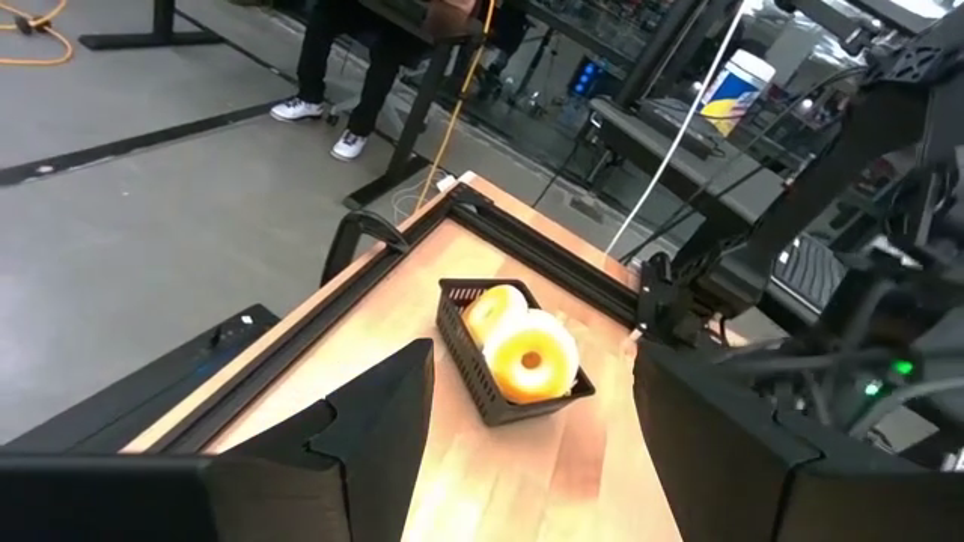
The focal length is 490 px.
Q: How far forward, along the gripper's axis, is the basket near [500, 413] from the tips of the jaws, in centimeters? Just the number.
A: 26.7
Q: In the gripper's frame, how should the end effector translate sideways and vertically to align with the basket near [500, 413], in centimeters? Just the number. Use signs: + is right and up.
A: [0.1, -20.6]
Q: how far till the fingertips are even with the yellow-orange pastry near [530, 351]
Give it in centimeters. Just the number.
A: 29.5
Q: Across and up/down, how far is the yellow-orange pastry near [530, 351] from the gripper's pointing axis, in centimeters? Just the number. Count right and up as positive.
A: [2.9, -15.9]
